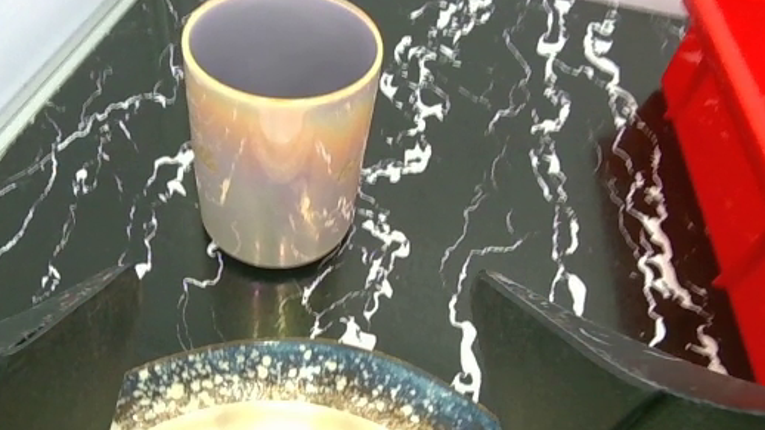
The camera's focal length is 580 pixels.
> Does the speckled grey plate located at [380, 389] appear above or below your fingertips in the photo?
below
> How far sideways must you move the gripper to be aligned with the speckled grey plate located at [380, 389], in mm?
right: 30 mm
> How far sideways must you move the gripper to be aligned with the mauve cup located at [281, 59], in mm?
left: 16 mm
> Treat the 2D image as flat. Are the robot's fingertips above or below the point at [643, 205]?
below
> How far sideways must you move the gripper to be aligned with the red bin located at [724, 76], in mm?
right: 238 mm
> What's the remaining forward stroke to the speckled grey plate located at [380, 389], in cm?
2.3 cm
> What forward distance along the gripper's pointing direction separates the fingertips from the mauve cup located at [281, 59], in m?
0.165 m
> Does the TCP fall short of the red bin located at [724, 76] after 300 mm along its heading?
no
